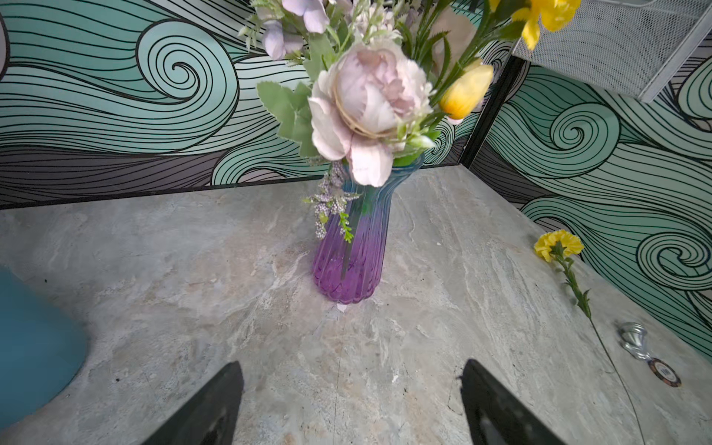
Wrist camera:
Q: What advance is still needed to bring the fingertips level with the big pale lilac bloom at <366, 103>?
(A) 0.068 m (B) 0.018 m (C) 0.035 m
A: (A) 0.068 m
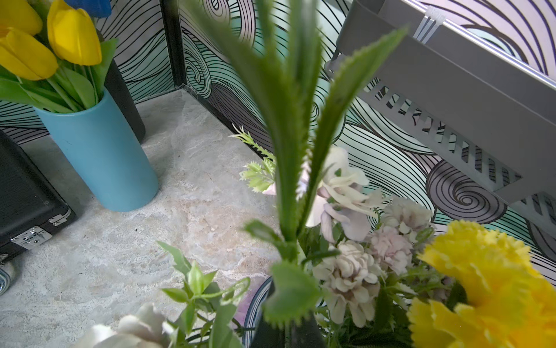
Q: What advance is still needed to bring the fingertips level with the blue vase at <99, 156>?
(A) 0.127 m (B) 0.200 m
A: (B) 0.200 m
